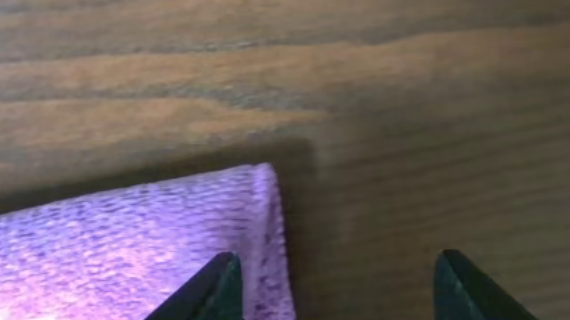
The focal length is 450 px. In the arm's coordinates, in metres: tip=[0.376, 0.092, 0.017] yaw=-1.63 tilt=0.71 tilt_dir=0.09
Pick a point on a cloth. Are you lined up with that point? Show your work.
Cloth: pixel (27, 284)
Where the gripper would land, going straight down: (345, 278)
Error right in the image ≈ -0.084 m
Error up in the image ≈ -0.002 m
Image right, in the arm's axes = (cos(yaw), sin(yaw)) = (cos(-1.63), sin(-1.63)) = (-0.059, -0.998)
Image up, in the arm's axes = (-sin(yaw), cos(yaw)) = (0.998, -0.059)
Move = error right · image right + error up · image up = -0.084 · (-0.059, -0.998) + (-0.002) · (0.998, -0.059) = (0.003, 0.084) m
Goal = tip + move = (0.376, 0.092) + (0.003, 0.084) = (0.379, 0.176) m
Distance to move = √(0.003² + 0.084²) = 0.084 m
Lined up (within 0.02 m)? 0.084 ≥ 0.02, so no
